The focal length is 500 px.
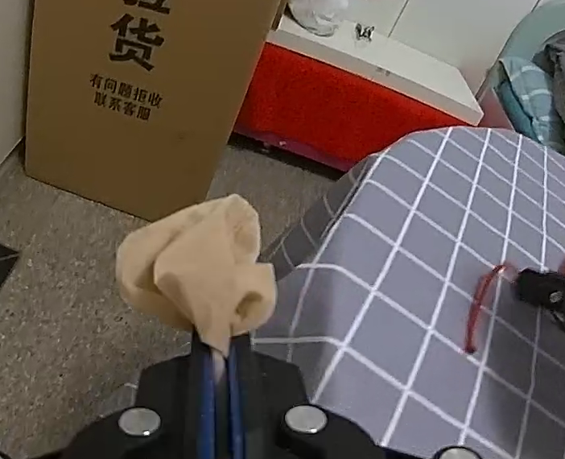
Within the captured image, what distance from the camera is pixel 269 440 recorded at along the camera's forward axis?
8.1cm

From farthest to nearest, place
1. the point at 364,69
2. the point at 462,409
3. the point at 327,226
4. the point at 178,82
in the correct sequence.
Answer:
1. the point at 364,69
2. the point at 178,82
3. the point at 327,226
4. the point at 462,409

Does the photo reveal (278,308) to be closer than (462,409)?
No

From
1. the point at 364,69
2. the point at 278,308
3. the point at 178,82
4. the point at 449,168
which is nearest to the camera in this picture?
the point at 278,308

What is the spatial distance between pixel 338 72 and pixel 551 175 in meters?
0.915

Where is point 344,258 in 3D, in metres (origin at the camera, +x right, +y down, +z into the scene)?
(0.030, 0.014, 0.236)

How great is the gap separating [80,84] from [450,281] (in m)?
0.870

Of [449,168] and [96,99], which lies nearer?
[449,168]

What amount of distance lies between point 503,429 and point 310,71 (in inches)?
45.22

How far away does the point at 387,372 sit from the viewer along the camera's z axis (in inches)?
7.80

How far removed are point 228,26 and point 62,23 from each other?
0.320m

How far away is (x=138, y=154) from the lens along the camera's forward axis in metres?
1.009

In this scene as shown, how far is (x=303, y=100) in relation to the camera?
1.295 meters

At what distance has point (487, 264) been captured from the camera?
277 millimetres

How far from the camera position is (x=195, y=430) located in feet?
0.265

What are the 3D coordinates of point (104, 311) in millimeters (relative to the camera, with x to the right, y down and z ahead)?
(-352, 167, 936)

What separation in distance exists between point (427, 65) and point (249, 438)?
152.0 centimetres

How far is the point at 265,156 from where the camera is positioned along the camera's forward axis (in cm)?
145.9

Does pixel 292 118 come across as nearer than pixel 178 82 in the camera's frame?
No

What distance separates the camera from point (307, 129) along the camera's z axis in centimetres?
135.8

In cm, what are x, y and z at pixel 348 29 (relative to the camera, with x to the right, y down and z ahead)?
(21.0, -58.8, 138.3)

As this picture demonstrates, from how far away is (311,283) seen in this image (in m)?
0.228

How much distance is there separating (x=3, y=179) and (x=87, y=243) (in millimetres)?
278
